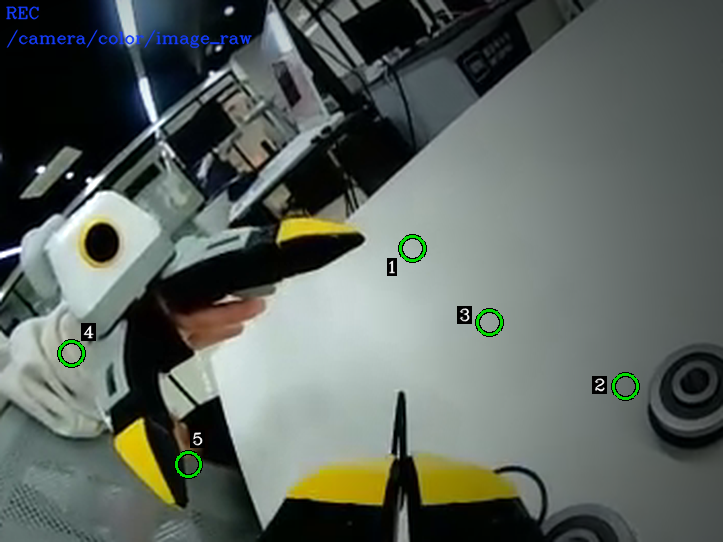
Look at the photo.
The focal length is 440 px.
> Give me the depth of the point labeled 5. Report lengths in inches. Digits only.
12.1
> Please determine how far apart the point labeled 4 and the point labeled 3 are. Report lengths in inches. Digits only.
11.7
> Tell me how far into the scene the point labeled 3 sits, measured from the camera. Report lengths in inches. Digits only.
10.7
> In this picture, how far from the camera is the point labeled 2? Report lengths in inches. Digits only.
6.7
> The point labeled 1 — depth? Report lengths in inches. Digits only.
16.8
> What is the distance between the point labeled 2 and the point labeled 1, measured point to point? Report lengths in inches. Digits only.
10.9
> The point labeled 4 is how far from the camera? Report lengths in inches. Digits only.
10.4
